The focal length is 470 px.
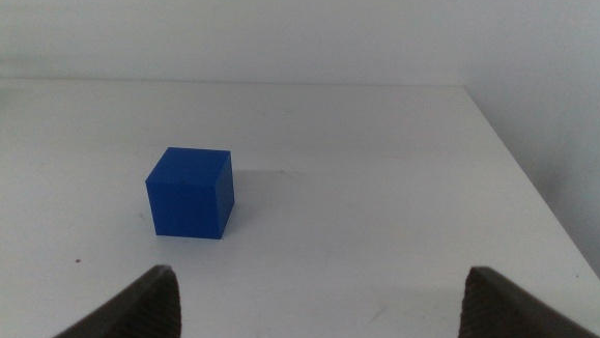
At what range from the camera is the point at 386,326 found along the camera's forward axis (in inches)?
11.48

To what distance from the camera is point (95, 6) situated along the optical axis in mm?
593

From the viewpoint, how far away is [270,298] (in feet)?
1.015

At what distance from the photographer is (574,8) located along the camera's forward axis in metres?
0.587

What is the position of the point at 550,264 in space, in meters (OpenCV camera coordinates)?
(0.181, 0.069, 0.342)

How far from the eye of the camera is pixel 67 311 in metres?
0.295

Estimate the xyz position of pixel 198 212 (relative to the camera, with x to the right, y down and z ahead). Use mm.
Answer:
(-75, 32, 345)

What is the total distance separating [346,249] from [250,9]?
36.8cm

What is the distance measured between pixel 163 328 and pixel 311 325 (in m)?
0.202

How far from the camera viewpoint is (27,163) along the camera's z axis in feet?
1.470

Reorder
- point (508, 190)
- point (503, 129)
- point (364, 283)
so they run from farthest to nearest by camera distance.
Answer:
point (503, 129), point (508, 190), point (364, 283)

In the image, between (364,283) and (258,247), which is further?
(258,247)

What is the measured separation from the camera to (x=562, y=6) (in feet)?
1.924

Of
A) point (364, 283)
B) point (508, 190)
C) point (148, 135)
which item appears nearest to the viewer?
point (364, 283)

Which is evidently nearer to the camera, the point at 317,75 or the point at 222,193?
the point at 222,193

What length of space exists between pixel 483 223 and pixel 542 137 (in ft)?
1.183

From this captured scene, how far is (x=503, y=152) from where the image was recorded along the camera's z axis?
485 mm

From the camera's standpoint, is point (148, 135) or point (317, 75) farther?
point (317, 75)

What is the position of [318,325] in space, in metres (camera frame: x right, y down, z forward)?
(0.012, 0.097, 0.291)

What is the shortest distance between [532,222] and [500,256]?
5.9 cm

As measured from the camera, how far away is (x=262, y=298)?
30.9 centimetres

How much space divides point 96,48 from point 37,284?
397mm

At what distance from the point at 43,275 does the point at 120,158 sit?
0.532 feet
